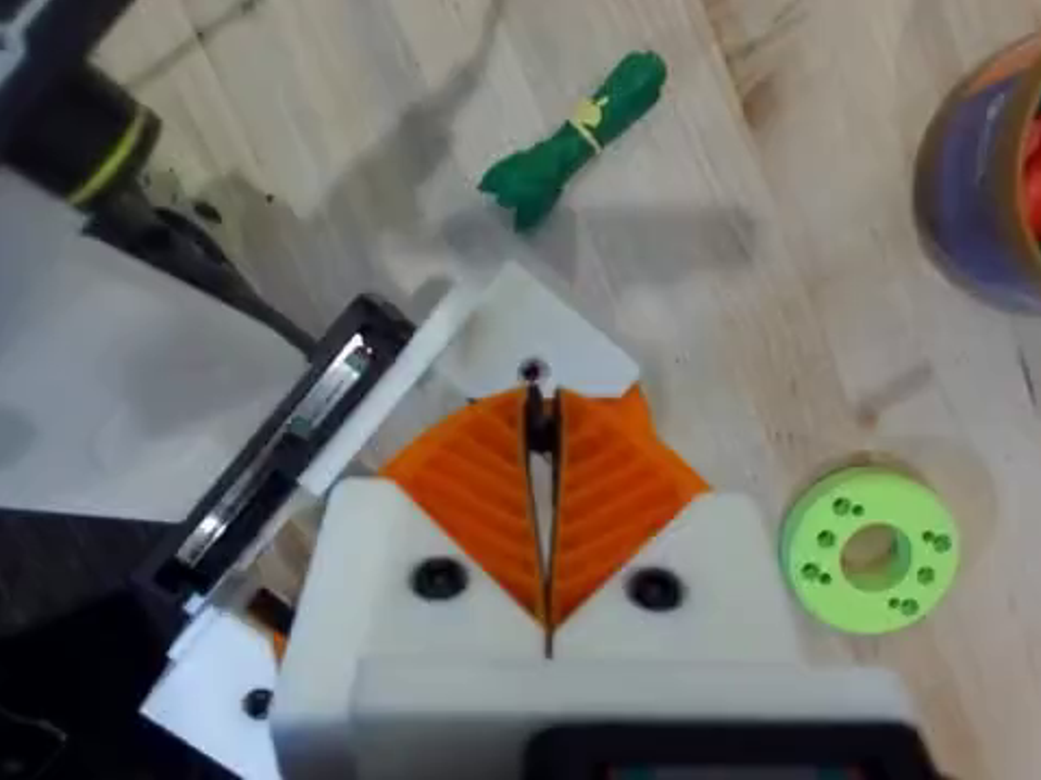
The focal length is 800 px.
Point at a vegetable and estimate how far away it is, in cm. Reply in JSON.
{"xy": [572, 137], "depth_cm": 37.3}
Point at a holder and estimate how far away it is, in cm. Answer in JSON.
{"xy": [513, 324], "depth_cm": 23.2}
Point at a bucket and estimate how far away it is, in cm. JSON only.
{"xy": [996, 205], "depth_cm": 31.7}
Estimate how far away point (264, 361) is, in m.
0.206
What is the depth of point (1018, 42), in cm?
37.9
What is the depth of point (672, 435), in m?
0.420
